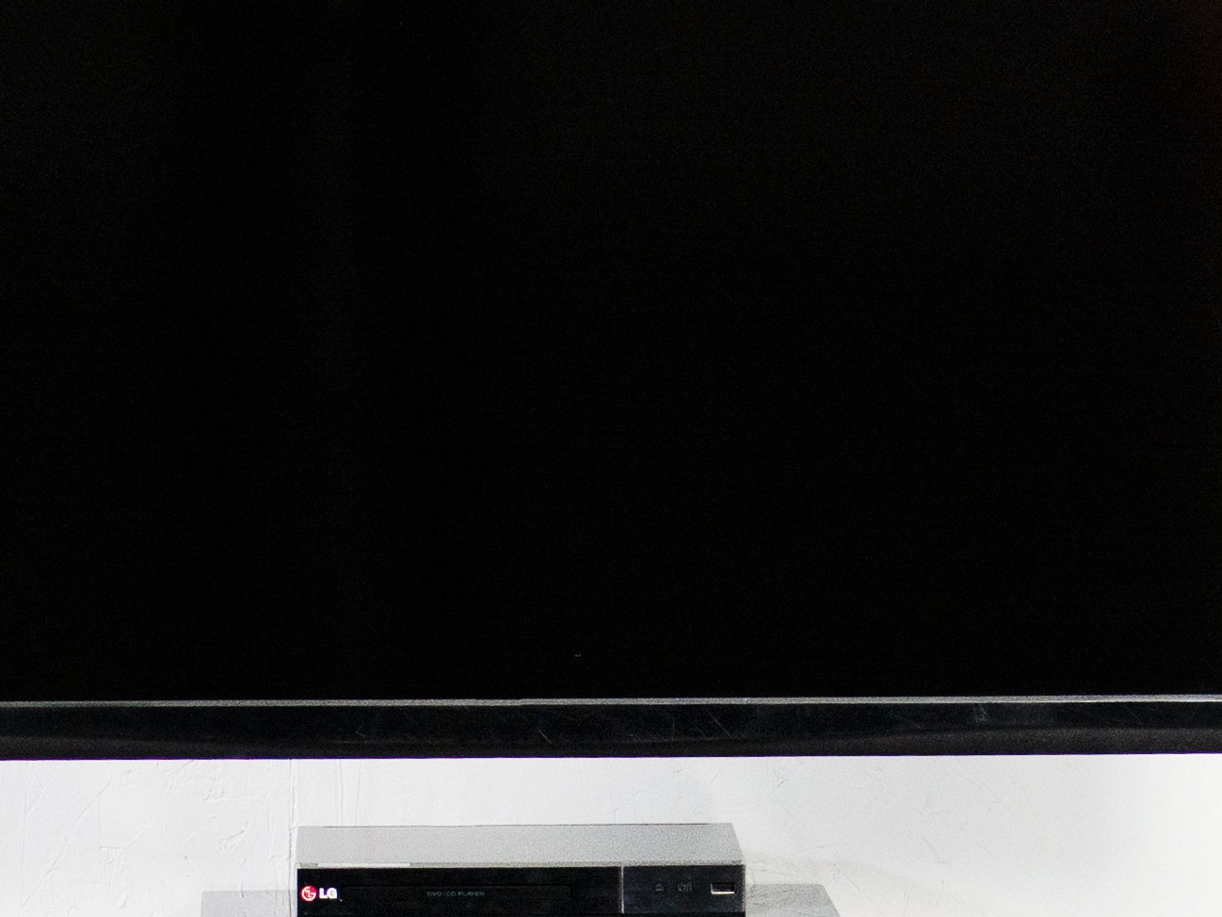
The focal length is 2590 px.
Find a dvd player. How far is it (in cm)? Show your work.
Location: (516, 880)
Edges: (296, 876), (745, 880)
Size in pixels = sqrt((745 - 296)^2 + (880 - 876)^2) = 449 px
Physical size: about 26.6 cm
Depth = focal length * physical size / size in pixels = 2590 * 26.6 / 449 = 153.4 cm
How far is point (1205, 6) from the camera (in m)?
1.505
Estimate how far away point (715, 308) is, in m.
1.525
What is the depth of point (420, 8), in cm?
151.9
